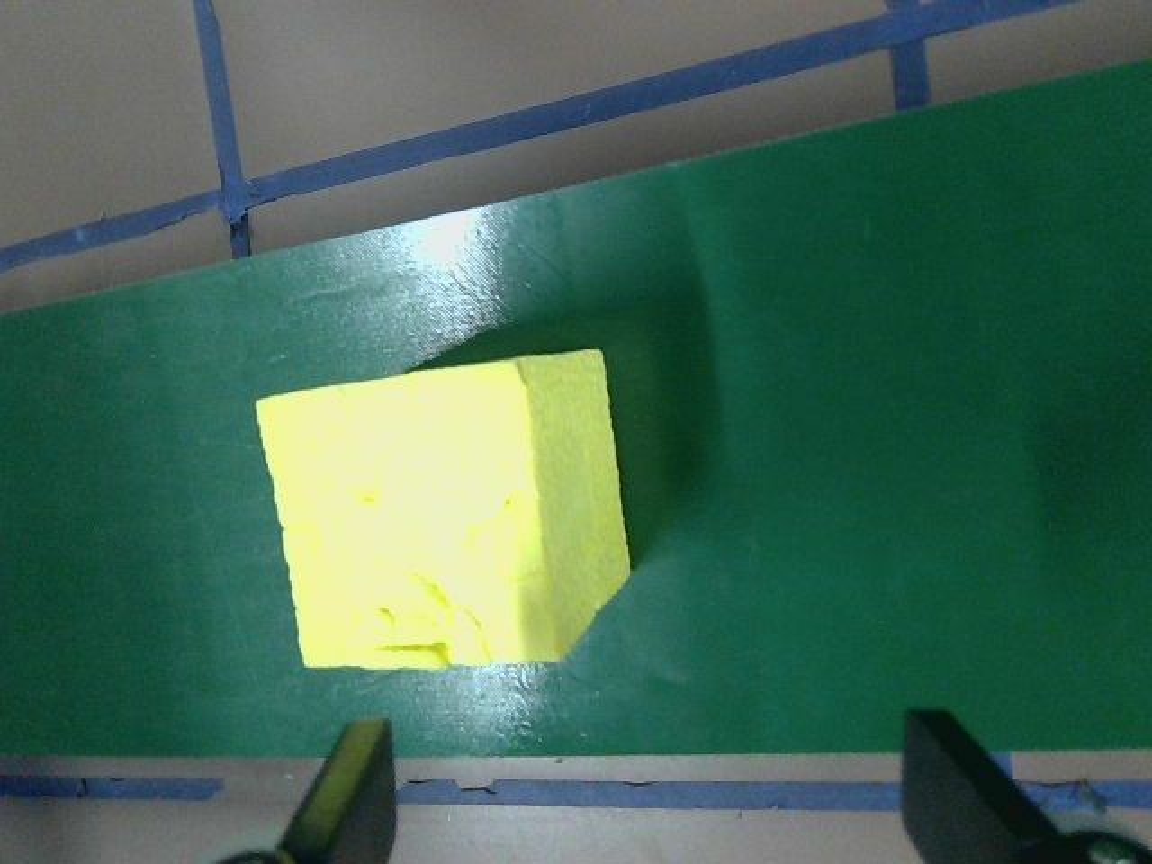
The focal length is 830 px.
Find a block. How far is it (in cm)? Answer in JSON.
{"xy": [447, 506], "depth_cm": 16.2}
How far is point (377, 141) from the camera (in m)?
0.299
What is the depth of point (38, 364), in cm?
26.7
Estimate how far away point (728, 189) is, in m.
0.198
